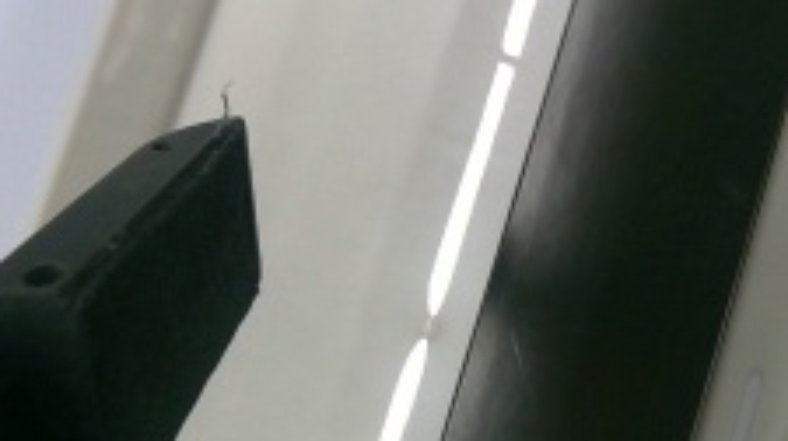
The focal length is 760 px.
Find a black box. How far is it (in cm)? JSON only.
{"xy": [663, 124], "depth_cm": 14.9}
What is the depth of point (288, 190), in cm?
22.4
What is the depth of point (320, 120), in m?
0.23
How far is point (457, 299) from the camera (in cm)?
21.3
